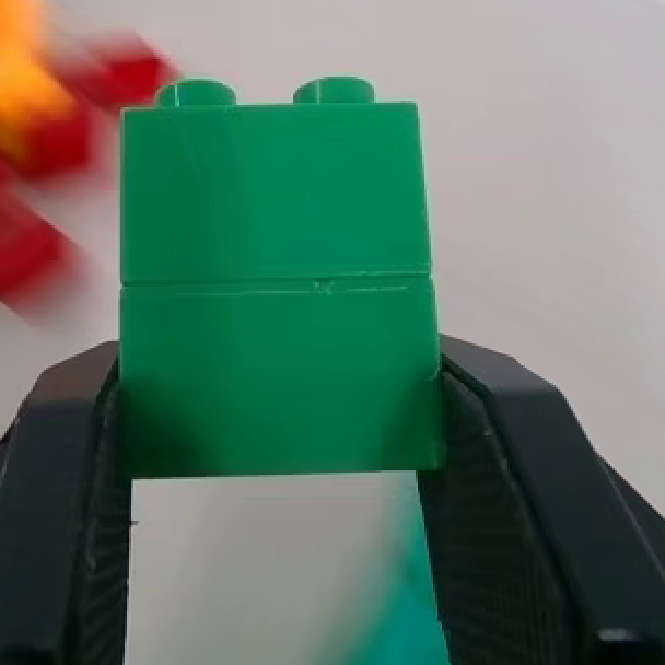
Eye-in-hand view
Question: Guess how far the green block near column 276, row 294 is from the lens.
[A] 2.8 cm
[B] 8.8 cm
[C] 4.9 cm
Answer: [B]

Question: What would a ruler say the green block near column 276, row 294 is, lengthwise?
[A] 5.7 cm
[B] 18.3 cm
[C] 10.2 cm
[D] 3.2 cm
Answer: [D]

Question: I need the width of the green block near column 276, row 294.
Answer: 1.9 cm

